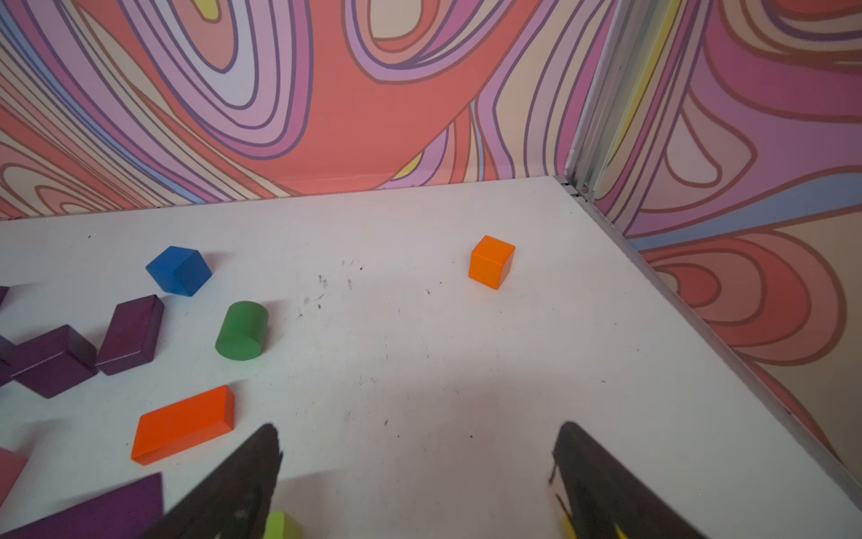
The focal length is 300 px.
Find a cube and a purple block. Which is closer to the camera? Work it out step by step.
Cube: pixel (181, 272), depth ≈ 26.7 cm
Purple block: pixel (127, 351), depth ≈ 22.3 cm
Comparison: 22.3 < 26.7
Closer: purple block
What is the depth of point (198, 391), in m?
0.216
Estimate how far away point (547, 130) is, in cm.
42.3
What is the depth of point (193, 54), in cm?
33.4
